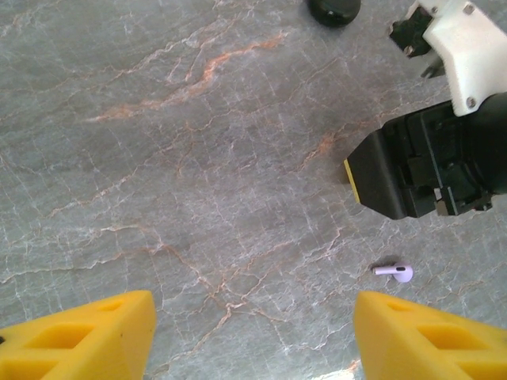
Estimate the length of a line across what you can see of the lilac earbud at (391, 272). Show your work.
Actual size ≈ 3.2 cm
Endpoints: (374, 272), (413, 272)
Size in the image = 413 − 374 = 39 px
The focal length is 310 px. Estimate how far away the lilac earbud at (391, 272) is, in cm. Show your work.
Depth = focal length × actual size ÷ size in the image = 310 × 3.2 ÷ 39 = 25.4 cm
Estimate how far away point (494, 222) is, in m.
0.298
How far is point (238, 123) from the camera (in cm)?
24.9
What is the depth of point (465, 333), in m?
0.066
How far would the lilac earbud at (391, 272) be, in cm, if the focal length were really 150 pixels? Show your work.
Depth = focal length × actual size ÷ size in the image = 150 × 3.2 ÷ 39 = 12.3 cm
